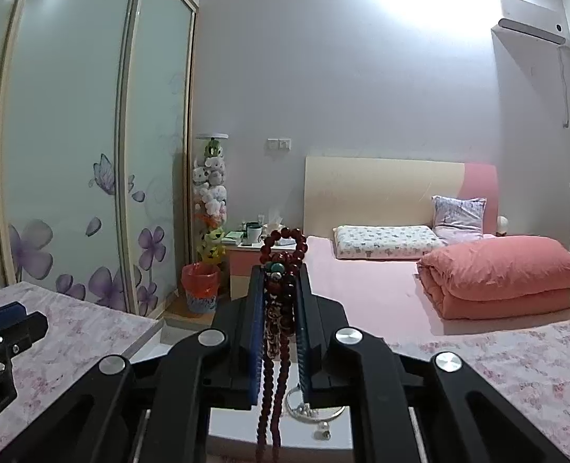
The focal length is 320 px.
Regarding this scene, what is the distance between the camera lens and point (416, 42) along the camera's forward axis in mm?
1977

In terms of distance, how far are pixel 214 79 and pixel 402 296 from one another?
1.96 m

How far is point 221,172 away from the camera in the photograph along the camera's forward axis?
7.044ft

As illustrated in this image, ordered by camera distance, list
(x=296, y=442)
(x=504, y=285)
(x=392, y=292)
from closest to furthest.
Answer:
(x=296, y=442) < (x=504, y=285) < (x=392, y=292)

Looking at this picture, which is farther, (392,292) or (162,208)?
(162,208)

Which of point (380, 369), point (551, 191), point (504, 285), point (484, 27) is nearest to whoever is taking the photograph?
point (380, 369)

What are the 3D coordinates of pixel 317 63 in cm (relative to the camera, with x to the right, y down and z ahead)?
(24.2, -120.0, 209.8)

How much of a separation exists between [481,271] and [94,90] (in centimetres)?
180.6

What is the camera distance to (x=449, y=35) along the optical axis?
1928mm

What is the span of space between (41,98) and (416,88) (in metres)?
2.28

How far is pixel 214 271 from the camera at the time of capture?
2133 mm

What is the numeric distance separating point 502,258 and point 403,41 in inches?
69.67

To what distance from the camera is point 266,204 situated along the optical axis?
91.59 inches

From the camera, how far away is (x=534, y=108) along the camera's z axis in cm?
194.5

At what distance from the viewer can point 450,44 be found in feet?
6.38

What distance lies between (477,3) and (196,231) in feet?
9.63

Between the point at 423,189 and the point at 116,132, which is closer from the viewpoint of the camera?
the point at 116,132

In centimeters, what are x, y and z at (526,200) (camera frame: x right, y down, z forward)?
(195.5, -18.7, 208.7)

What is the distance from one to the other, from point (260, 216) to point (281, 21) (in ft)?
4.86

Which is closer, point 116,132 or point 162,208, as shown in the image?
point 116,132

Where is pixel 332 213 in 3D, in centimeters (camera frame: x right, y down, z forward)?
(32.6, -11.9, 221.6)

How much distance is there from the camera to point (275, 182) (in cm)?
229.2

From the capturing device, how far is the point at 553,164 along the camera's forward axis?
6.572 feet
